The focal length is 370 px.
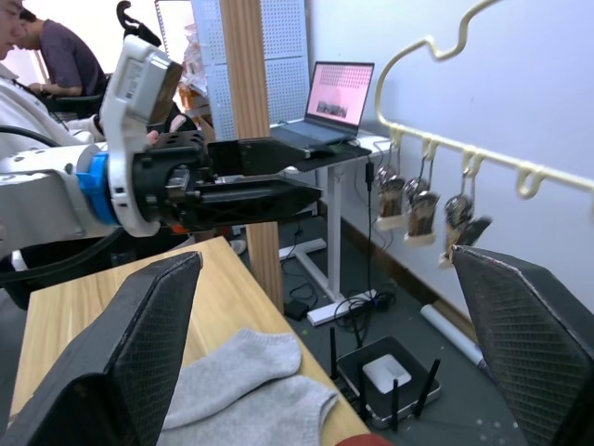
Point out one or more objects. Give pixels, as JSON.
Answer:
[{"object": "seated person", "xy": [46, 57]}]

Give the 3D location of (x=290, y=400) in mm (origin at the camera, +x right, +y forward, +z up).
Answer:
(-6, 360, -179)

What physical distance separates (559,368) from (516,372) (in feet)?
0.045

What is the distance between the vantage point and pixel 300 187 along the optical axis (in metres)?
0.190

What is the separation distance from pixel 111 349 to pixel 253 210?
0.470 feet

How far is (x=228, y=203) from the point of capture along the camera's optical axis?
0.199 m

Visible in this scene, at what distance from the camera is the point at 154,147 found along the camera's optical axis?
21.4 cm

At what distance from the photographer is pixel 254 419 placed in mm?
344

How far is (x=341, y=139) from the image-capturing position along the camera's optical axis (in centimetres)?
118.6

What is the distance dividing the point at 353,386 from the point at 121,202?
946 millimetres

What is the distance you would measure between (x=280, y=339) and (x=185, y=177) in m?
0.277

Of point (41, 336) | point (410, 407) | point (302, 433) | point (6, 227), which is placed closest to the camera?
point (6, 227)

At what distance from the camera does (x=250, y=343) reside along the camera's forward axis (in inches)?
16.68

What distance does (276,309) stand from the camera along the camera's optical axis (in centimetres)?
48.5

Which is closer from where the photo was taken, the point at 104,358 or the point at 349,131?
the point at 104,358

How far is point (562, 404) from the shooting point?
0.209 ft

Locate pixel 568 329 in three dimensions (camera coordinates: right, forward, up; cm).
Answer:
(4.8, 6.3, -1.9)

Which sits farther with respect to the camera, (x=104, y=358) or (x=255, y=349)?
(x=255, y=349)
